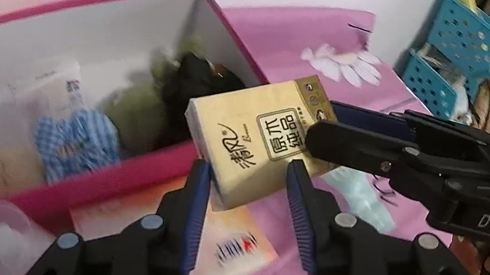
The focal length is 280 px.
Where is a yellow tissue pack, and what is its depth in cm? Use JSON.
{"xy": [259, 137], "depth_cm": 12.7}
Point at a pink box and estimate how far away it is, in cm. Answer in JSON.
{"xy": [120, 176], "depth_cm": 15.4}
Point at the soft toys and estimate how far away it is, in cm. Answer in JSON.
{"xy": [74, 137], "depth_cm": 19.7}
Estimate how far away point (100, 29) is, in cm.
25.6
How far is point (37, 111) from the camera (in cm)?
22.4
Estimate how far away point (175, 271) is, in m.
0.064
